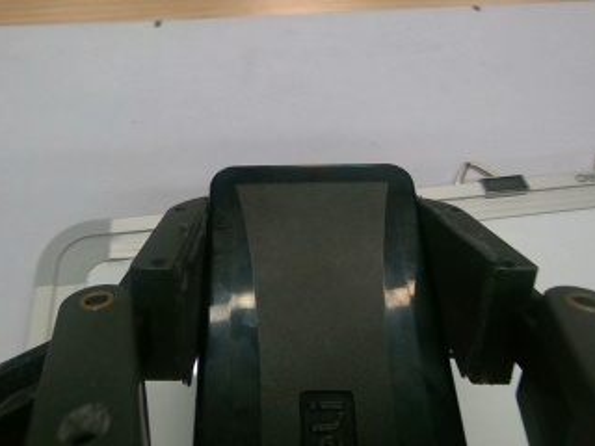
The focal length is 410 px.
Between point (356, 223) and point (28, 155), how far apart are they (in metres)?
0.168

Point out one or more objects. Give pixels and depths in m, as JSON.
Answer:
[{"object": "black eraser", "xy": [313, 298], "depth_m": 0.076}]

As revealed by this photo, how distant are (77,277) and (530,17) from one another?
299 mm

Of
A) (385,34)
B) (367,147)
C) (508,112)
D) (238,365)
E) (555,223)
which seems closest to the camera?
(238,365)

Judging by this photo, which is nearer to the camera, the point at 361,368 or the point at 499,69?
the point at 361,368

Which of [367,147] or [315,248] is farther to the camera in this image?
[367,147]

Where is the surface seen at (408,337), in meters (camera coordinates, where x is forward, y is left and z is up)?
(0.074, -0.020, -0.021)

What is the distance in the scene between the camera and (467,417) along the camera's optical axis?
129 millimetres

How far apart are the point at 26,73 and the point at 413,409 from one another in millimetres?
240

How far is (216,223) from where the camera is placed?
8.3 cm

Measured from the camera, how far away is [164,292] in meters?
0.066

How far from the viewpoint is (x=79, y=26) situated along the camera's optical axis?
228 millimetres

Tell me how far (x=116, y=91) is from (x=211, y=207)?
0.503ft

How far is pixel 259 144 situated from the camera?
19.2 cm

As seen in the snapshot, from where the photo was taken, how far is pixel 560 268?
0.158 m

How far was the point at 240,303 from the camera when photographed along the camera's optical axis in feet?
0.245

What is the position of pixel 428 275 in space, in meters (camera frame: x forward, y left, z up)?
(0.083, -0.026, -0.011)

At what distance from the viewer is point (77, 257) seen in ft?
0.460
